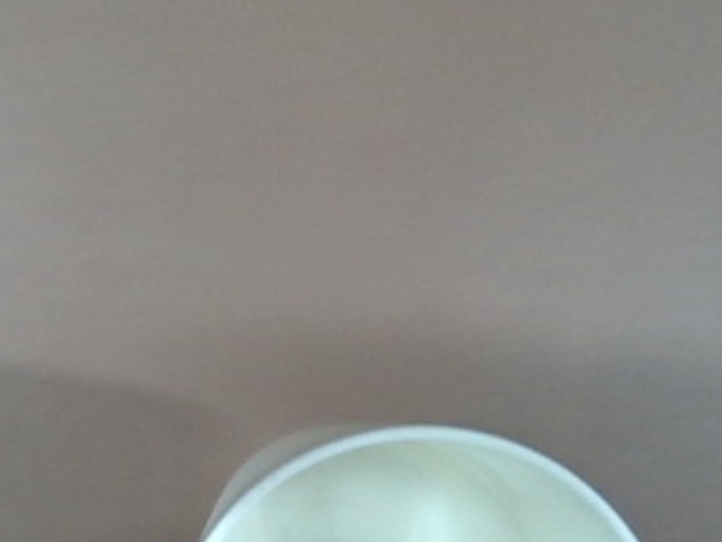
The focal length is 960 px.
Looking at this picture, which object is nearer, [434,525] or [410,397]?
[434,525]

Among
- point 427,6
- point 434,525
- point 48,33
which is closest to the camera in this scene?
point 434,525

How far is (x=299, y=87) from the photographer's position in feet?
0.93

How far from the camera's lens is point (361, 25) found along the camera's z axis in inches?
11.30

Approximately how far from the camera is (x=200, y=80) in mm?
277

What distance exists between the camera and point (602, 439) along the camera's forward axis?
299mm

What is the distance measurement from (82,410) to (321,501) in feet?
0.30

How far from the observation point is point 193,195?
27.6cm

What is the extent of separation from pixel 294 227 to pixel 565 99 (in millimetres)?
91

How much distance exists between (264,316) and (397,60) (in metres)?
0.09

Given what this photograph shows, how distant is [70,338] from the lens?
0.27 meters

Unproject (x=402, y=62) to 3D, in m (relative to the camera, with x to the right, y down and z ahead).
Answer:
(0.012, -0.062, 0.289)

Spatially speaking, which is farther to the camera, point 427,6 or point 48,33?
point 427,6

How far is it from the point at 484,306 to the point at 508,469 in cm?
11.4

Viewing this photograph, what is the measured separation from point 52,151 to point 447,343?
12.9 cm

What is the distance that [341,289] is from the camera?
0.28 metres

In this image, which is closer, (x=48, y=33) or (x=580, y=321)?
(x=48, y=33)

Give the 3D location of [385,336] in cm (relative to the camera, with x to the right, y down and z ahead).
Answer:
(0.7, 1.9, 28.6)

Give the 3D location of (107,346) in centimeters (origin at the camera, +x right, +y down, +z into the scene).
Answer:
(-7.4, 2.2, 27.0)

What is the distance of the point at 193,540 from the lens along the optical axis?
0.27 meters

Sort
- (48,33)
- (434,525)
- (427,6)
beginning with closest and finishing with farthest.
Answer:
(434,525)
(48,33)
(427,6)

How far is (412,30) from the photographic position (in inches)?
11.42

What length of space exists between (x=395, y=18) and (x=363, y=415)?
0.387ft
